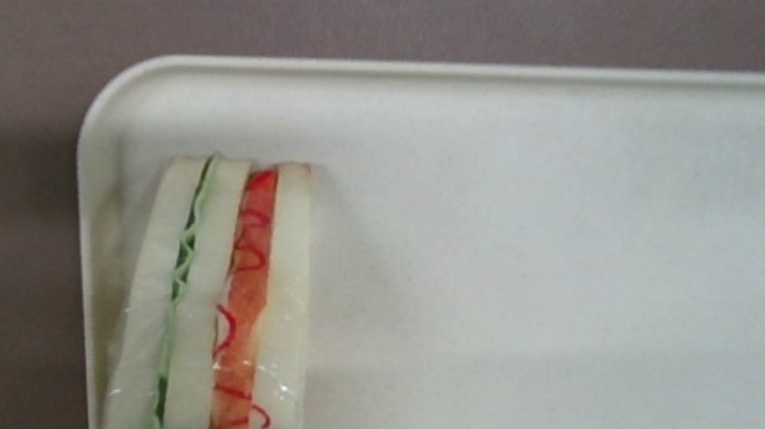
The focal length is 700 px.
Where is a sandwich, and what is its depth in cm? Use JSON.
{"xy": [202, 401], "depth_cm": 18.4}
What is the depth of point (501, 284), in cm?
24.7
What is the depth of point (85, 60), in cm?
23.1
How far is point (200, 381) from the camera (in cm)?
18.8
